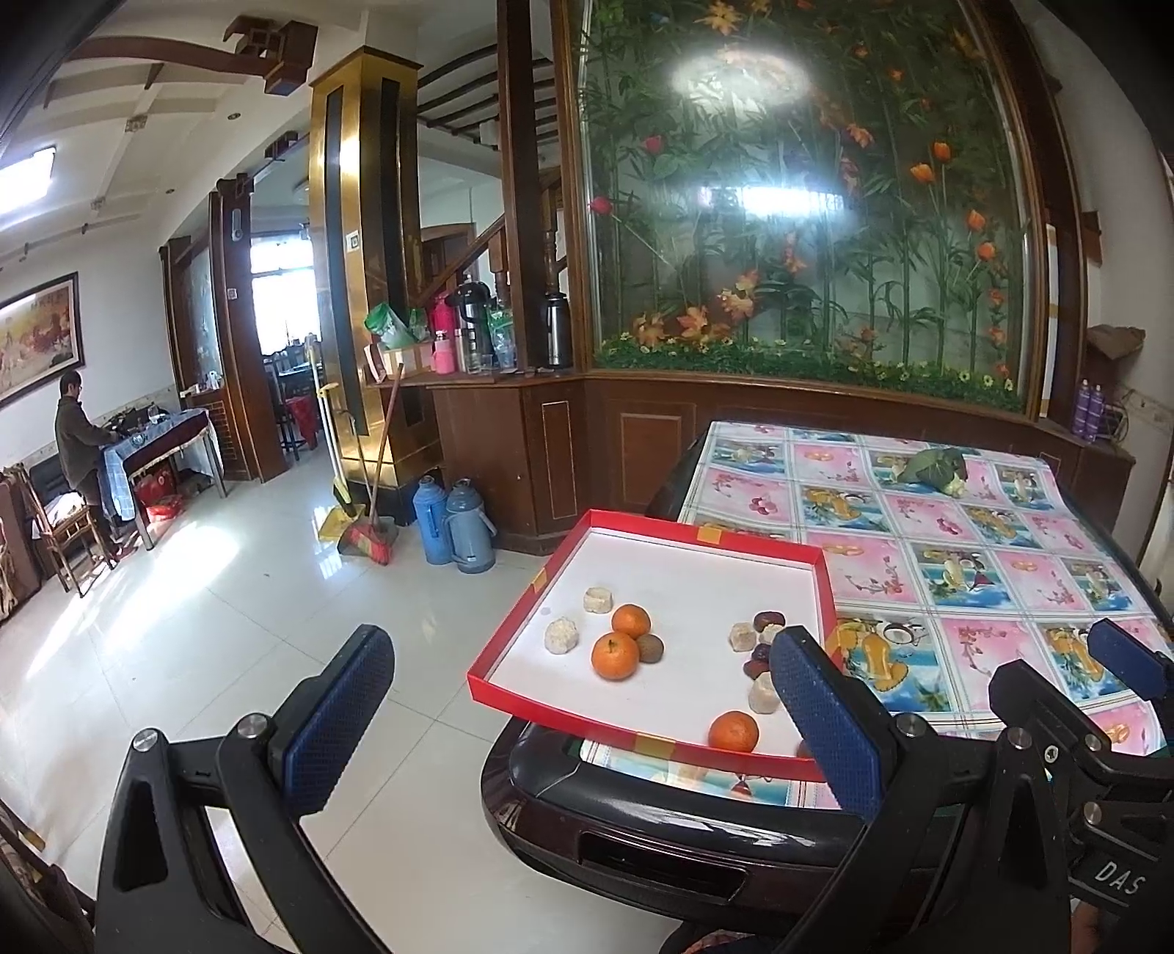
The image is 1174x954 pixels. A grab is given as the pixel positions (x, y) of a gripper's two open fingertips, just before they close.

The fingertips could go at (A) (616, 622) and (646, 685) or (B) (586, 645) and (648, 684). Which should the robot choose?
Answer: B

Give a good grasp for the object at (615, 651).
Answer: [[580, 662], [651, 668]]

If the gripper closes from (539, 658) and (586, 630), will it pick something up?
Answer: Yes

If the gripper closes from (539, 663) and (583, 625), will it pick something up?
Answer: Yes

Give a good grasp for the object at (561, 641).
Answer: [[533, 644], [593, 641]]

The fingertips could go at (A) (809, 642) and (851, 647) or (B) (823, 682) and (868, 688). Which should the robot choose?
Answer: A

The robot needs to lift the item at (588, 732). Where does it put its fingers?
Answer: [[662, 787], [675, 725]]

